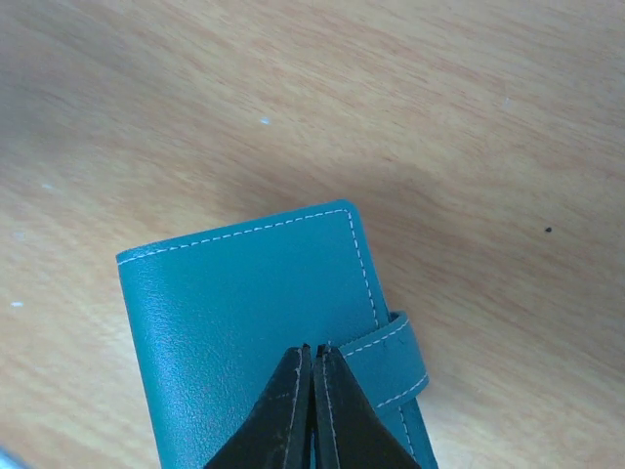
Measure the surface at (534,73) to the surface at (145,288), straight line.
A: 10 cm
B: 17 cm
B: 17 cm
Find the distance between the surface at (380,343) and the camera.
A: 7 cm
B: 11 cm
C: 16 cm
B: 11 cm
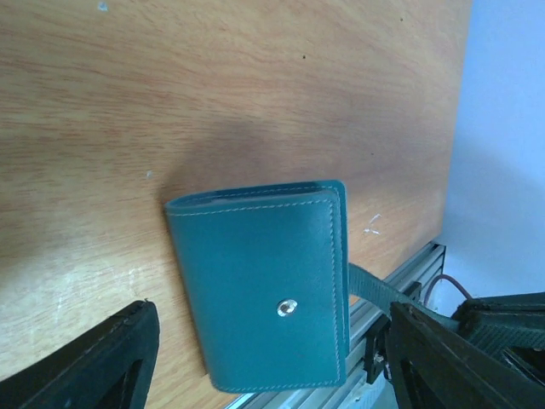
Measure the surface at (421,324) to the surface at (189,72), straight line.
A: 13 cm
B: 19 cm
A: 13 cm
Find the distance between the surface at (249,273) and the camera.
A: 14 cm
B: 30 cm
A: 14 cm
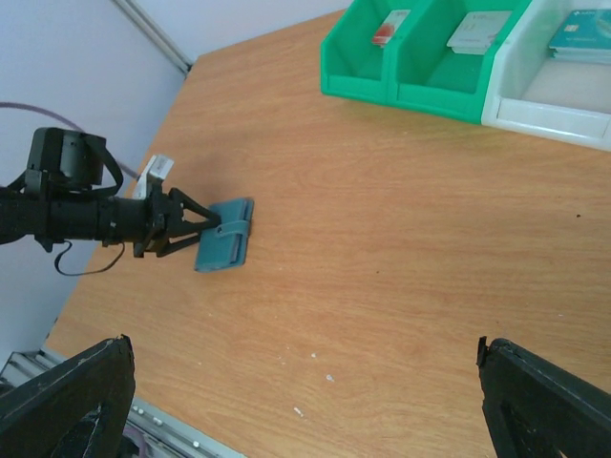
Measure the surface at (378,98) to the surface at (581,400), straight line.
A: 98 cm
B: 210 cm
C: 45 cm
C: 45 cm
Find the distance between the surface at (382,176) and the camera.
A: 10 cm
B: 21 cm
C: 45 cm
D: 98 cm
C: 45 cm
